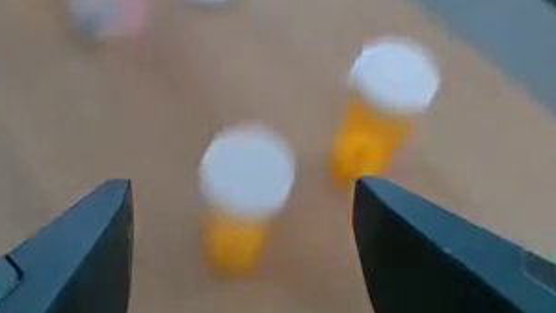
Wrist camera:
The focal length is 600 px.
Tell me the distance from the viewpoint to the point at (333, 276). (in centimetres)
22.5 centimetres
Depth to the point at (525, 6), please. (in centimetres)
175.7 centimetres
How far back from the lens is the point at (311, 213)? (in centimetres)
23.5 centimetres
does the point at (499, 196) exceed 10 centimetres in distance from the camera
Yes
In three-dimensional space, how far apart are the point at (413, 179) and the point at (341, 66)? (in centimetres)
5.9 centimetres
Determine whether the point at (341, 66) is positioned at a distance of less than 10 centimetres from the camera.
No
